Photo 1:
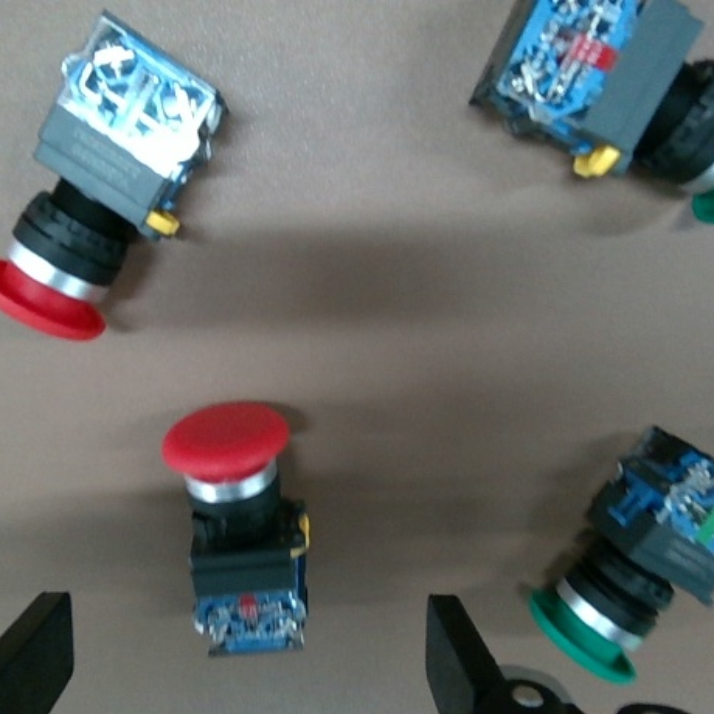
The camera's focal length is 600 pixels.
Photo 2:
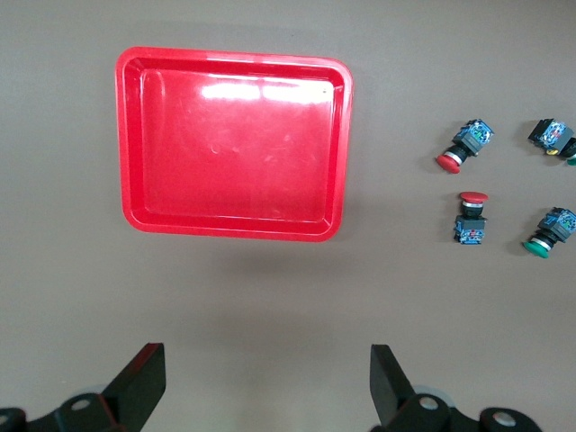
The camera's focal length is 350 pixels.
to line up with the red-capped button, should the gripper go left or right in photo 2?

Right

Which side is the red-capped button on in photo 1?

Left

